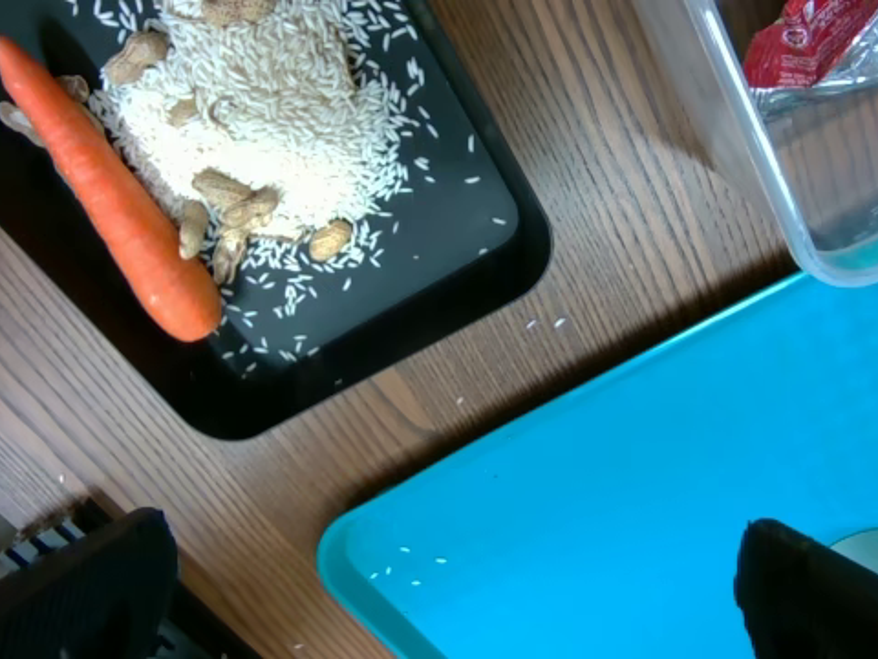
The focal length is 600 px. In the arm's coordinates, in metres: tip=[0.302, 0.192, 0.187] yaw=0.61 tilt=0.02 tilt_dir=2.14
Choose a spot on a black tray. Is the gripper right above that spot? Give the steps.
Black tray: at (461, 262)
Where the gripper would land: (456, 223)
Offset right in the picture: about 0.003 m
Offset up in the picture: about -0.019 m
Picture right, in the arm's axes = (cos(yaw), sin(yaw)) = (cos(0.61), sin(0.61)) = (0.820, 0.573)
Picture up, in the arm's axes = (-sin(yaw), cos(yaw)) = (-0.573, 0.820)
Move = offset right * picture right + offset up * picture up = 0.003 * (0.820, 0.573) + (-0.019) * (-0.573, 0.820) = (0.013, -0.014) m
New position = tip + move = (0.302, 0.192) + (0.013, -0.014) = (0.315, 0.178) m
Distance to move = sqrt(0.013^2 + (-0.014)^2) = 0.019 m
Lined up (within 0.02 m)? 0.019 < 0.02, so yes
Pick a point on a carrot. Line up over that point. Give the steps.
Carrot: at (172, 284)
Where the gripper would land: (456, 223)
Offset right in the picture: about -0.123 m
Offset up in the picture: about -0.022 m
Picture right, in the arm's axes = (cos(yaw), sin(yaw)) = (cos(0.61), sin(0.61)) = (0.820, 0.573)
Picture up, in the arm's axes = (-sin(yaw), cos(yaw)) = (-0.573, 0.820)
Move = offset right * picture right + offset up * picture up = -0.123 * (0.820, 0.573) + (-0.022) * (-0.573, 0.820) = (-0.088, -0.089) m
New position = tip + move = (0.302, 0.192) + (-0.088, -0.089) = (0.214, 0.103) m
Distance to move = sqrt((-0.088)^2 + (-0.089)^2) = 0.125 m
Lined up before moving (within 0.02 m)? 0.125 >= 0.02, so no
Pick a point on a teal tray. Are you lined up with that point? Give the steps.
Teal tray: at (831, 412)
Where the gripper would land: (456, 223)
Offset right in the picture: about 0.199 m
Offset up in the picture: about -0.100 m
Picture right, in the arm's axes = (cos(yaw), sin(yaw)) = (cos(0.61), sin(0.61)) = (0.820, 0.573)
Picture up, in the arm's axes = (-sin(yaw), cos(yaw)) = (-0.573, 0.820)
Move = offset right * picture right + offset up * picture up = 0.199 * (0.820, 0.573) + (-0.100) * (-0.573, 0.820) = (0.220, 0.032) m
New position = tip + move = (0.302, 0.192) + (0.220, 0.032) = (0.522, 0.224) m
Distance to move = sqrt(0.220^2 + 0.032^2) = 0.222 m
Lined up (within 0.02 m)? 0.222 >= 0.02, so no
